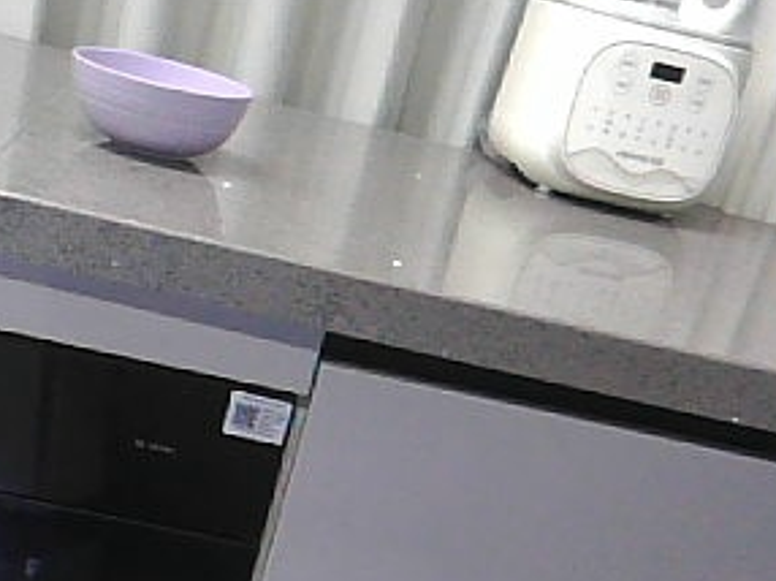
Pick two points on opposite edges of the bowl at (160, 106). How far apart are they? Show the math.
Physical span ≈ 11.8 cm
Edge pixels: (74, 85), (234, 125)
Span in the image = √((234 − 74)² + (125 − 85)²) = 165 px
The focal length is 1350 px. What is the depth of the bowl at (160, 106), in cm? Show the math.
Depth = focal length × physical span ÷ span in the image = 1350 × 11.8 ÷ 165 = 96.5 cm
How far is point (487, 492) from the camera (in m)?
0.90
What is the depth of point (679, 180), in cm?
125.4
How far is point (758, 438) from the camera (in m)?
0.90
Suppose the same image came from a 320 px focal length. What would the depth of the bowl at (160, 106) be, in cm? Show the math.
Depth = focal length × physical span ÷ span in the image = 320 × 11.8 ÷ 165 = 22.9 cm
